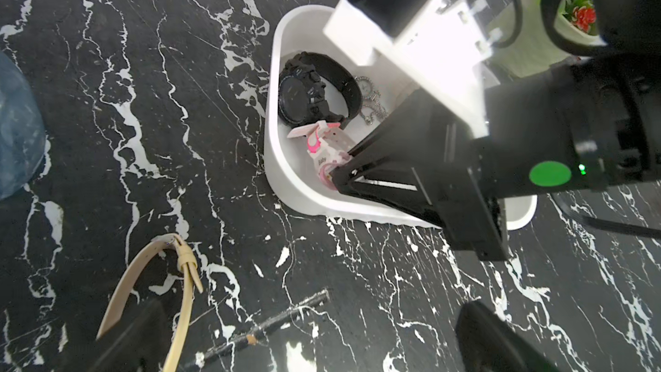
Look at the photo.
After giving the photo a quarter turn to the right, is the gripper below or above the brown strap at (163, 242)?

below

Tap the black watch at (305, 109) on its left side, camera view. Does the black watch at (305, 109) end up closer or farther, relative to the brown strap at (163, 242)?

farther

